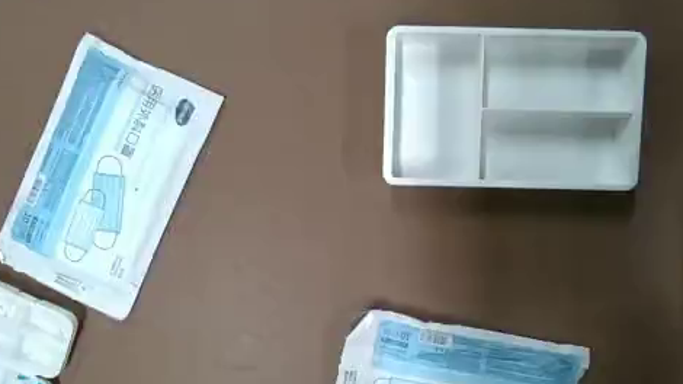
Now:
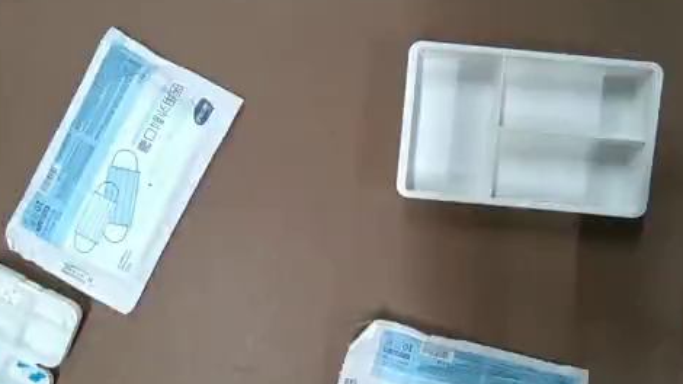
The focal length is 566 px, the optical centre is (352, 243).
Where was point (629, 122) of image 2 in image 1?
[615, 94]
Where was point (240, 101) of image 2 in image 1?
[221, 99]
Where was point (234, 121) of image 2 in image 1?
[216, 120]
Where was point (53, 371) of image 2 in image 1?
[53, 382]
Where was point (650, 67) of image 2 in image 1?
[633, 36]
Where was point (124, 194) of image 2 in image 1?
[111, 200]
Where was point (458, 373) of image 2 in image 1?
[457, 358]
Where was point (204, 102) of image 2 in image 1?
[184, 102]
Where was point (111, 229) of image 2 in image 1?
[100, 236]
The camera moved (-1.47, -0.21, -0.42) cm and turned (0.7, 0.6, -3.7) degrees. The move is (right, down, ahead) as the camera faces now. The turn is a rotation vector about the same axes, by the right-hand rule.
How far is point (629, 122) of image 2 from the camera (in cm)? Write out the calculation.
Match in image 1: (615, 94)
Lens distortion: small
Corrected for the turn = (615, 94) rotated by (-0.7, -0.6, 3.7) degrees = (616, 119)
Disparity in x = 616 - 629 = -13 px
Pixels from centre = 616 - 352 = 264 px
Depth = (focal length * move right - pixels from centre * move ahead) / disparity = (566 * (-1.47) - 264 * (-0.42)) / (-13) = (-832.02 - (-110.88)) / (-13) = -721.14 / (-13) = 55.5 cm
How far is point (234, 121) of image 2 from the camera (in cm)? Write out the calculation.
Match in image 1: (216, 120)
Lens distortion: small
Corrected for the turn = (216, 120) rotated by (-0.7, -0.6, 3.7) degrees = (218, 118)
Disparity in x = 218 - 234 = -16 px
Pixels from centre = 218 - 352 = -134 px
Depth = (focal length * move right - pixels from centre * move ahead) / disparity = (566 * (-1.47) - (-134) * (-0.42)) / (-16) = (-832.02 - 56.28) / (-16) = -888.3 / (-16) = 55.5 cm
